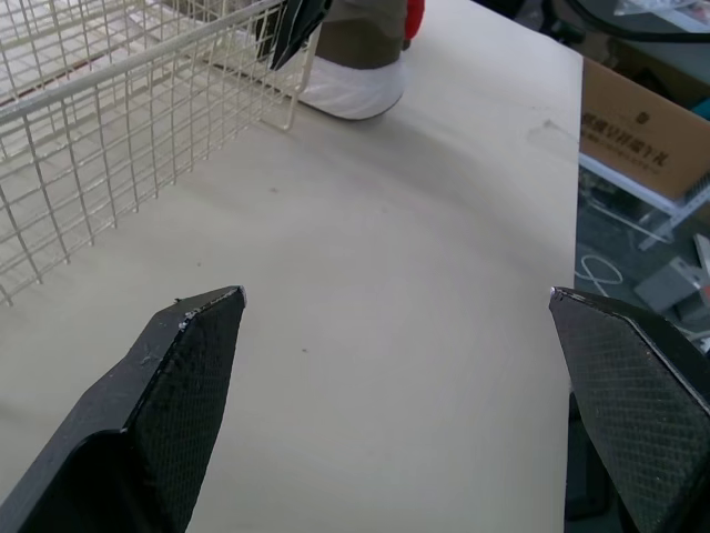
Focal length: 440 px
<question>The surface at (66, 320) further away than the surface at (99, 215)? Return a boolean.</question>
<answer>false</answer>
<question>How far away from the viewer does the surface at (222, 341) sit?</question>
<answer>8.4 centimetres</answer>
<question>Now determine: the surface at (205, 154) or the surface at (303, 116), which is farther from the camera?</question>
<answer>the surface at (303, 116)</answer>
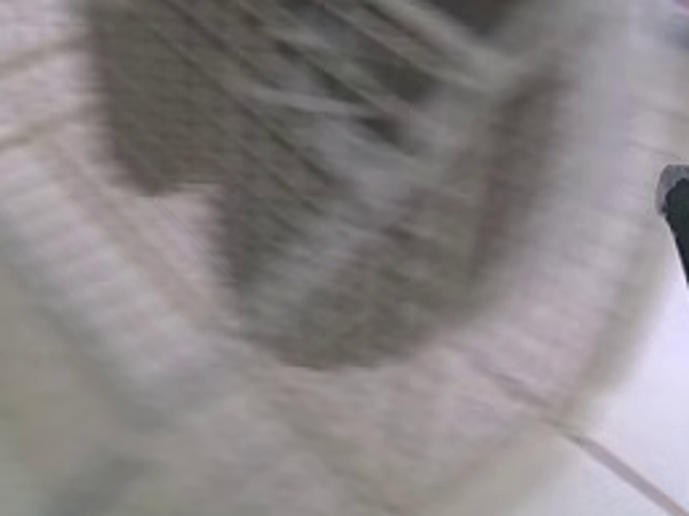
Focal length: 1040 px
<question>The surface at (86, 195) further away than the surface at (283, 496)? Return a boolean.</question>
<answer>true</answer>
<question>How far away from the viewer does the surface at (339, 488) sit?</question>
<answer>31.8 centimetres</answer>
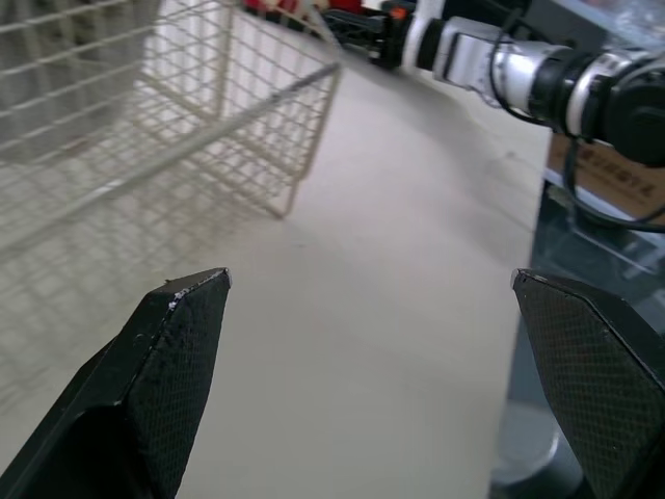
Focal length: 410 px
<question>The surface at (470, 231) further away than the surface at (37, 338)? Return a boolean.</question>
<answer>true</answer>
<question>How far away from the viewer does the surface at (278, 210) sit?</question>
<answer>26.6 centimetres</answer>
